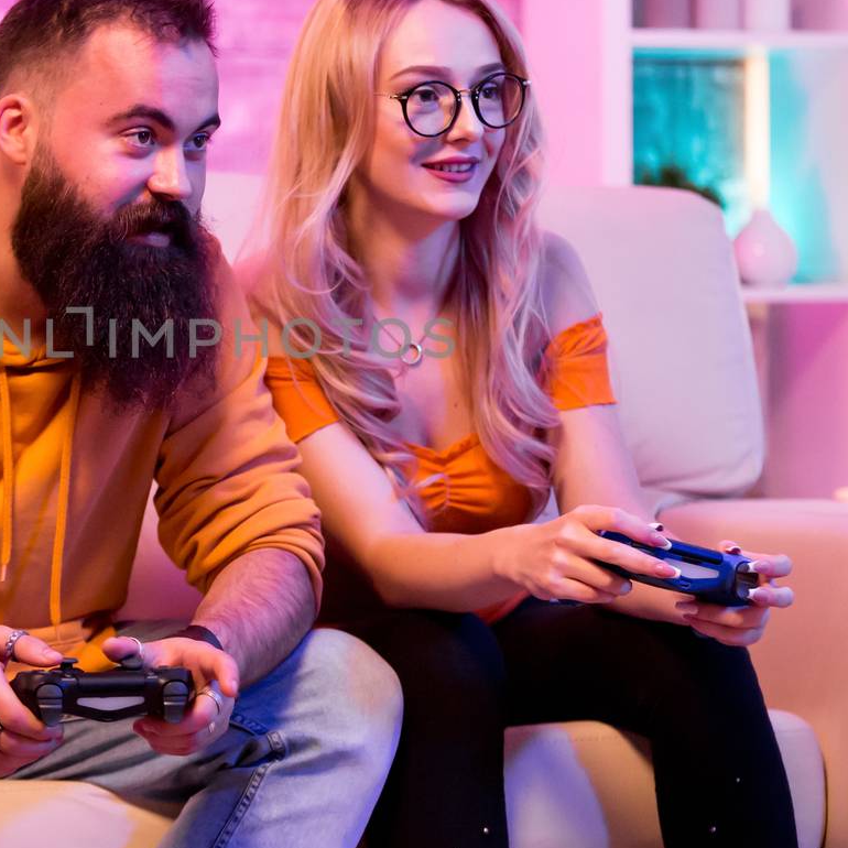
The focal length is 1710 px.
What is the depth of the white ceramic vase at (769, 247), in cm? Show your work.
Opposite edges: (765, 208), (765, 287)
Physical size ≈ 13.6 cm
Apparent size = 287 - 208 = 79 px
Depth = focal length · physical size / apparent size = 1710 · 13.6 / 79 = 294.4 cm
